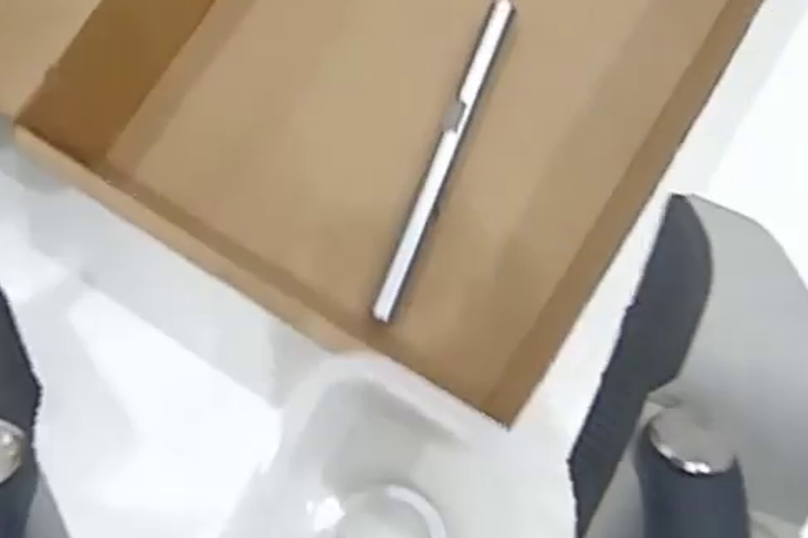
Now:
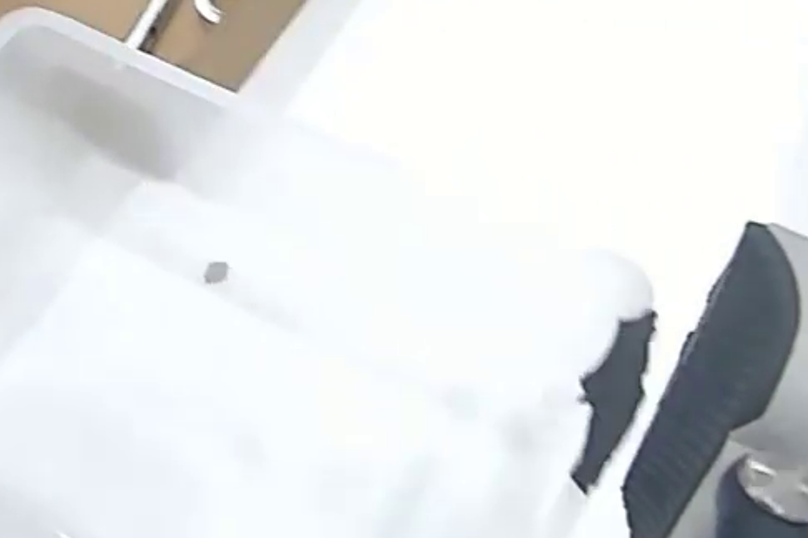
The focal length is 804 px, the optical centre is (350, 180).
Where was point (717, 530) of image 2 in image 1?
on the gripper
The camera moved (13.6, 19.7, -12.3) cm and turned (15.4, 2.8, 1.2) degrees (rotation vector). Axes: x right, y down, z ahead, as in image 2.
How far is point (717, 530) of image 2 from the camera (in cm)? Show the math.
In image 1: it moves with the camera, so can't triangulate
Depth by eye ≈ 7.5 cm
